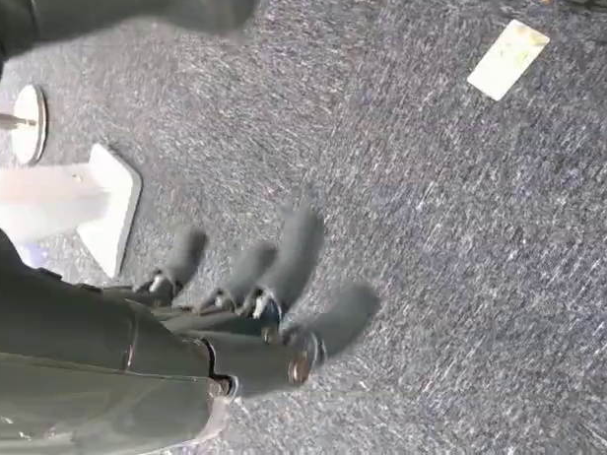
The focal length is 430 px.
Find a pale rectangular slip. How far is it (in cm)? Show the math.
Pixel: (507, 59)
Edges: (491, 47), (524, 72)
Span in pixels = √((524 − 491)² + (72 − 47)²) = 41 px
Actual span ≈ 5.6 cm
Depth = focal length × actual span ÷ span in pixels = 430 × 5.6 ÷ 41 = 58.7 cm
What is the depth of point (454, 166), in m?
0.597
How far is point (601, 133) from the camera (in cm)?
49.0
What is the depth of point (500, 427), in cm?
56.9
